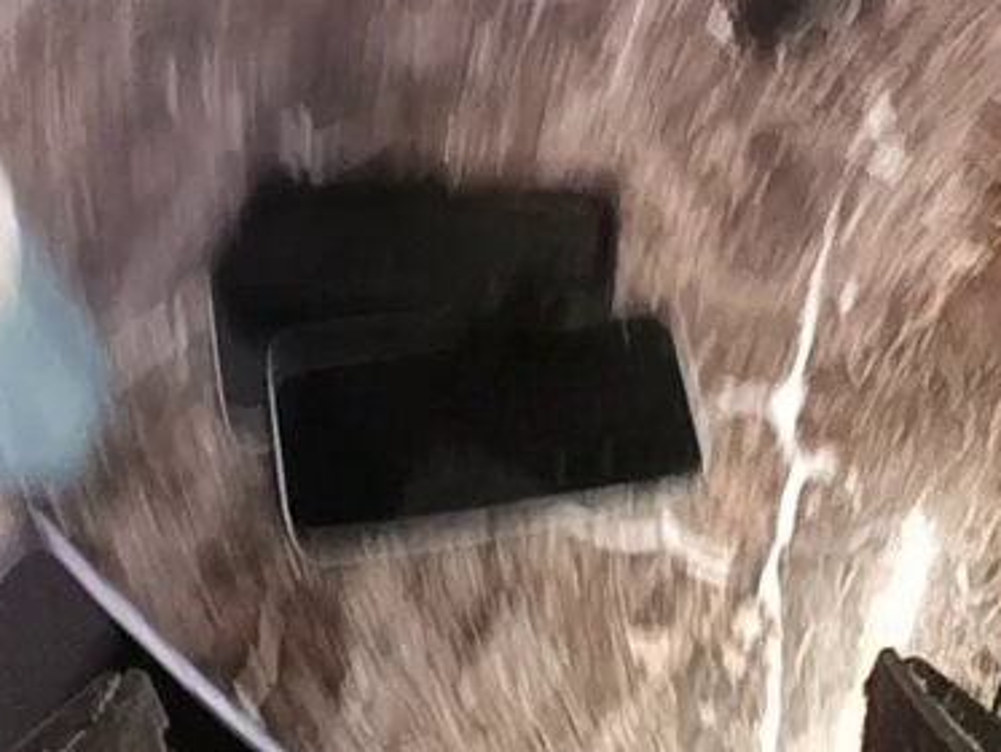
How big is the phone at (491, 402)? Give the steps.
Actual span ≈ 14.5 cm
Opposite edges: (276, 441), (683, 368)
Span in pixels = √((683 − 276)² + (441 − 368)²) = 413 px
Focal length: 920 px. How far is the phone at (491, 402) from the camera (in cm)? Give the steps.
Depth = focal length × actual span ÷ span in pixels = 920 × 14.5 ÷ 413 = 32.3 cm
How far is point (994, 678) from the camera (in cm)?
26.4
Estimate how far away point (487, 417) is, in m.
0.313
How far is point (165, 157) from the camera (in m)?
0.399
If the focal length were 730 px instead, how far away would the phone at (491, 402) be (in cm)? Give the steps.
Depth = focal length × actual span ÷ span in pixels = 730 × 14.5 ÷ 413 = 25.6 cm
